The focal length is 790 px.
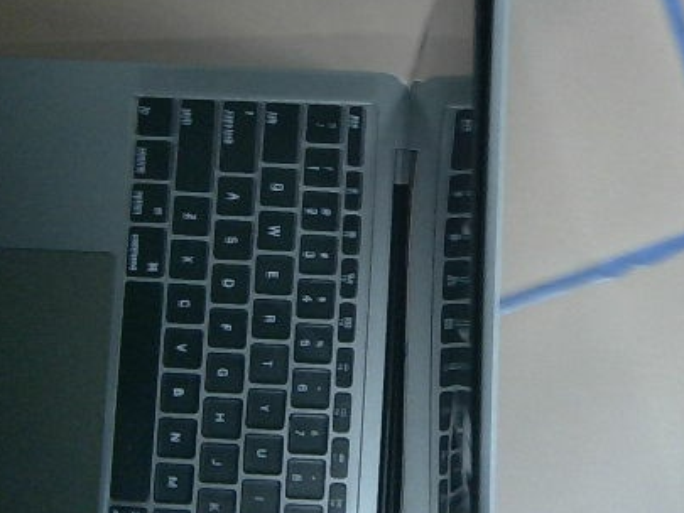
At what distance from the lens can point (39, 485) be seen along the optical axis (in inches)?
14.32

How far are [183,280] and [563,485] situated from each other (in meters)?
0.20

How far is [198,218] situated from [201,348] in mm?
58

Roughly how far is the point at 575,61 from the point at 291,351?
19.7 centimetres

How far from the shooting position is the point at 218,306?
0.36 meters

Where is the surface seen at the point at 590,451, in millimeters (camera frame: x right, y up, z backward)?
(120, -94, -376)

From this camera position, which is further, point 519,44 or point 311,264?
point 519,44

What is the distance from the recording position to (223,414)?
14.09 inches

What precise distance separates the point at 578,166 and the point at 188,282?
193 millimetres

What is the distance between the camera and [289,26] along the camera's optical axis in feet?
1.23

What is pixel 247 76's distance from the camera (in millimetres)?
361

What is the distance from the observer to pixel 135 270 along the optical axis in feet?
1.18

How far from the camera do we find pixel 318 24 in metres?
0.38

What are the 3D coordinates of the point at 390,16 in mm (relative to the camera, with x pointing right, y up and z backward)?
(24, 117, -376)

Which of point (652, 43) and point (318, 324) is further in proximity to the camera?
point (652, 43)

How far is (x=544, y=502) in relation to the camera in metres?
0.38

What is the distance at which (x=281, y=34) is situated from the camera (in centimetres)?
37.5

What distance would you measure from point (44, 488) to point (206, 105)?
0.599 feet

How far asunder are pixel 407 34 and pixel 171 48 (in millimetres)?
112

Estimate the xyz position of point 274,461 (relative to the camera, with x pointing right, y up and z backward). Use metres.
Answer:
(-0.029, -0.090, -0.356)
